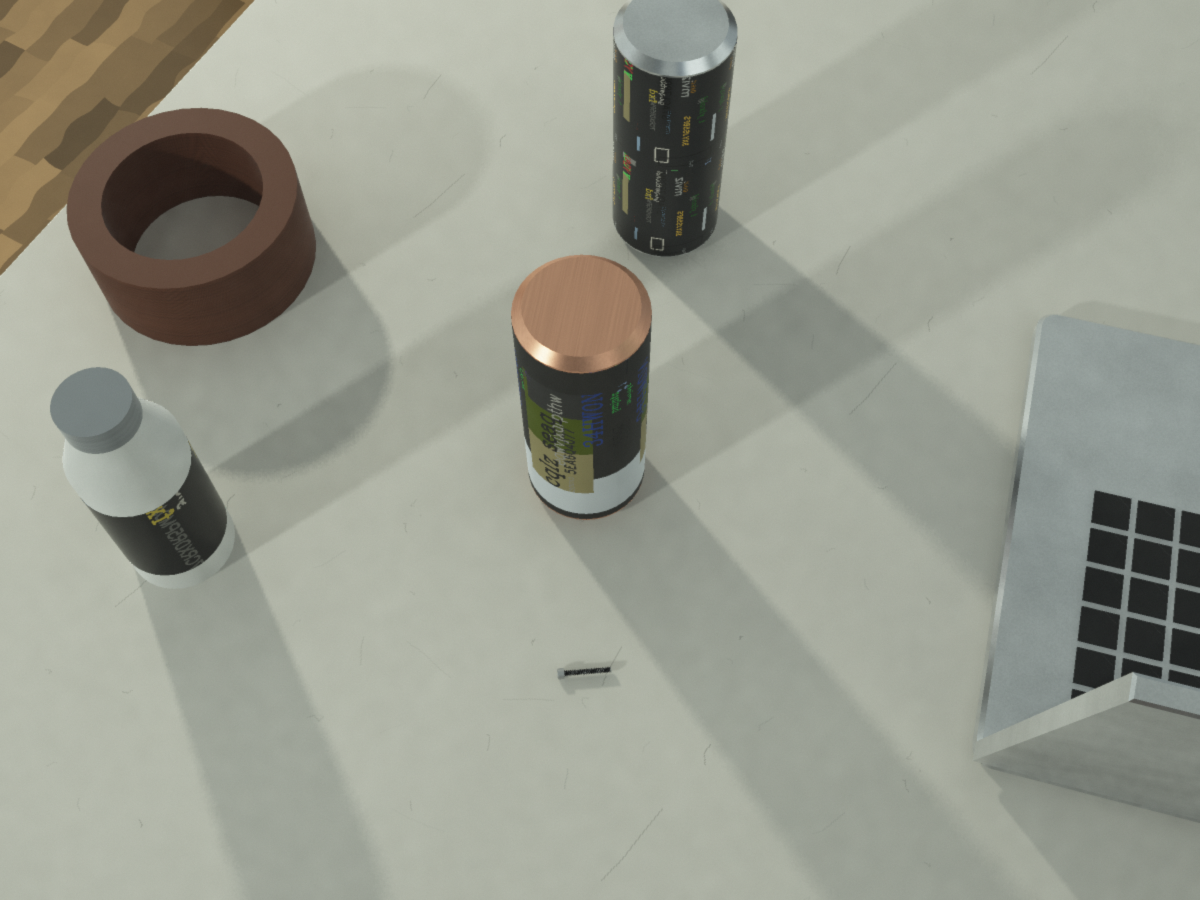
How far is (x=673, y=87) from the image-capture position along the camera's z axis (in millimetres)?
575

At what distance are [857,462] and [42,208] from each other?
1.42m

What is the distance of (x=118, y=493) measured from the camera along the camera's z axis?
1.716 feet

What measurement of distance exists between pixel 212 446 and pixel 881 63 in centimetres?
41.0

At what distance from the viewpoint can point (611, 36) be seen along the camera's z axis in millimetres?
757

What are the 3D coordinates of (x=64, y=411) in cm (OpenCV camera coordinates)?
(-19.7, -1.4, 50.2)

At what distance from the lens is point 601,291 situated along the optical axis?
0.51 m

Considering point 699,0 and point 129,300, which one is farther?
point 129,300

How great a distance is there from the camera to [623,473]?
0.58m

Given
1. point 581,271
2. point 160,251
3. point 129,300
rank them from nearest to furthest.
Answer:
point 581,271 < point 129,300 < point 160,251

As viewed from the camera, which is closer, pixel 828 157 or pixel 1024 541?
pixel 1024 541

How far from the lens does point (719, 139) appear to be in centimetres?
62.0

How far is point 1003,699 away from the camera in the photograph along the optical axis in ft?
1.84

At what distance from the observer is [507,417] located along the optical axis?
25.24 inches

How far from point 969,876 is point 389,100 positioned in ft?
1.58

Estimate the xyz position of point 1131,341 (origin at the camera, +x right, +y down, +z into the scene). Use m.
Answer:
(0.251, -0.051, 0.645)

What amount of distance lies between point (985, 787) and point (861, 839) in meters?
0.06
